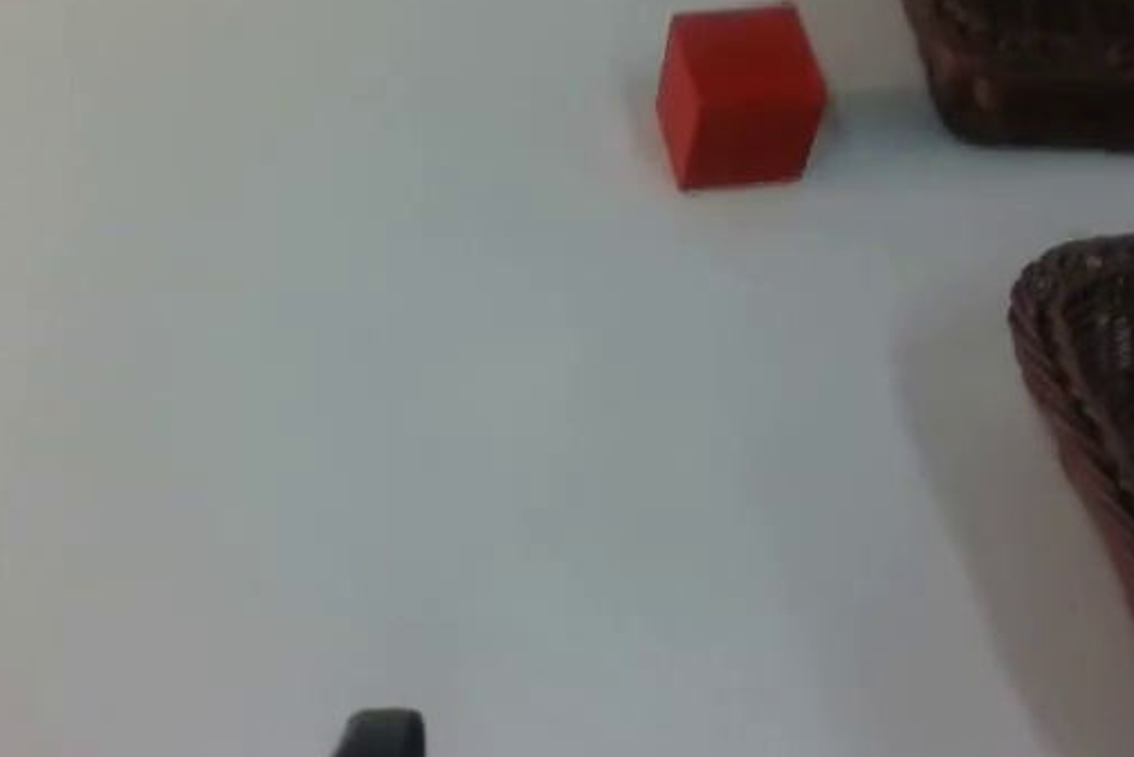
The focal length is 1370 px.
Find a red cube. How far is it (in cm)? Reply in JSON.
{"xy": [739, 90], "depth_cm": 50.3}
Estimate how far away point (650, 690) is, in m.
0.429
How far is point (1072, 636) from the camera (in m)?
0.440
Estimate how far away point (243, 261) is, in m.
0.520
